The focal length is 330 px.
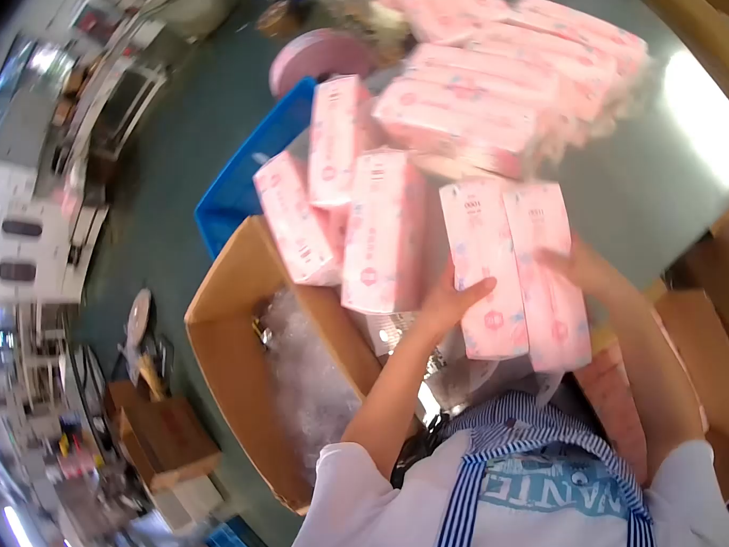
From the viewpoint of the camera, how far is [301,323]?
2.912 ft

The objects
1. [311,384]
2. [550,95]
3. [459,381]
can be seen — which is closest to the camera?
[550,95]

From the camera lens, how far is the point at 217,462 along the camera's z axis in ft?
6.55

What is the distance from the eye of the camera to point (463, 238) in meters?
0.44

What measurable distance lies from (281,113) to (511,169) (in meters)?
1.02

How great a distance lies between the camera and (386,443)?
37.6 centimetres

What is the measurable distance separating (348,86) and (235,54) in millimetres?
2242

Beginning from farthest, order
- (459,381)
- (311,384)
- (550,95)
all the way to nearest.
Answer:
1. (311,384)
2. (459,381)
3. (550,95)

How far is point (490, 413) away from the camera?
17.41 inches

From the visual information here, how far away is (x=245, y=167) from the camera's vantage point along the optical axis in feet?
4.17

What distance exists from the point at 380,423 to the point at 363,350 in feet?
0.69

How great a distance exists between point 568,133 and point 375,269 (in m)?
0.42

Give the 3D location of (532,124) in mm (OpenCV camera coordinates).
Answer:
(241, -229, 410)

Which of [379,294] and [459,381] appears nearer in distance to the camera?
[379,294]

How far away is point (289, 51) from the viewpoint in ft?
3.99

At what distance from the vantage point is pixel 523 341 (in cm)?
39.2

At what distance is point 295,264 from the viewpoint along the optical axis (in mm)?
548

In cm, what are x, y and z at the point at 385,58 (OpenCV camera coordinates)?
(2.2, -49.7, 64.4)

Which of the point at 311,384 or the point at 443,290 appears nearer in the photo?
the point at 443,290

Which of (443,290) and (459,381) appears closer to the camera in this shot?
(443,290)

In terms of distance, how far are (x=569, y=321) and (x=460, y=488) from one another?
270mm

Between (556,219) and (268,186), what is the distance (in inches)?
19.35

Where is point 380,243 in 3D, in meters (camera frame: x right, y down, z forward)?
(0.024, -0.045, 0.492)
